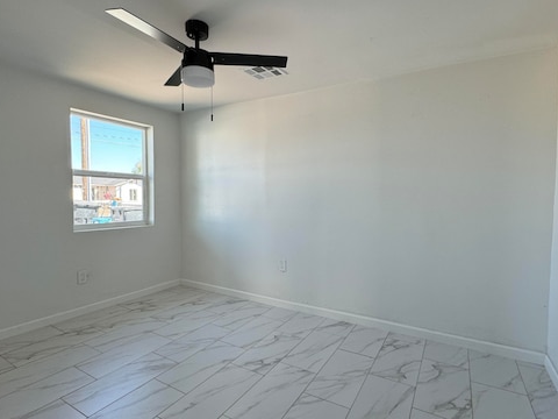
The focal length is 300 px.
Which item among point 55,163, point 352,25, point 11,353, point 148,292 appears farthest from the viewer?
point 148,292

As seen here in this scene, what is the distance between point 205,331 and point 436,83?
301 centimetres

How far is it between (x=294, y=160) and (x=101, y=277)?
2.50 meters

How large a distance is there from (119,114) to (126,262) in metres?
1.72

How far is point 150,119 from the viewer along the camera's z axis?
3.83 metres

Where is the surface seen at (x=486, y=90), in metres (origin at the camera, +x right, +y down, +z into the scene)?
(1.64, -0.94, 2.30)

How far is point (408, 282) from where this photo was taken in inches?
104

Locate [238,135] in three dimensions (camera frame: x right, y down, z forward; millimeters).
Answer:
(-476, -892, 3636)

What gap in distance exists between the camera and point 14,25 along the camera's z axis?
1999mm

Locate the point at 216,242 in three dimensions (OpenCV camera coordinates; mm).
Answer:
(-794, 429, 3896)

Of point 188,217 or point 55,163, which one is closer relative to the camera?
point 55,163

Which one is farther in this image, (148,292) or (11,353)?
(148,292)

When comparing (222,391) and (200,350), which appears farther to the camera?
(200,350)

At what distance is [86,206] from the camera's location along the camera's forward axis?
3337 mm

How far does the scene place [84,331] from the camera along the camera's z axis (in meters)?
2.83

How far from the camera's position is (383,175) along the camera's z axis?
108 inches

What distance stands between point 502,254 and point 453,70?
60.5 inches

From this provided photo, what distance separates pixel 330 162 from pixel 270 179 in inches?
29.8

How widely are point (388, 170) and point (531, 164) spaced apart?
1.04 meters

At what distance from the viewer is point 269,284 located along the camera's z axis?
11.4 feet

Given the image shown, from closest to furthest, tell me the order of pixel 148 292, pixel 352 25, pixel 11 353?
pixel 352 25 → pixel 11 353 → pixel 148 292

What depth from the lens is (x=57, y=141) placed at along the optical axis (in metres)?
3.00

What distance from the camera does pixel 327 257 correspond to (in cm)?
308
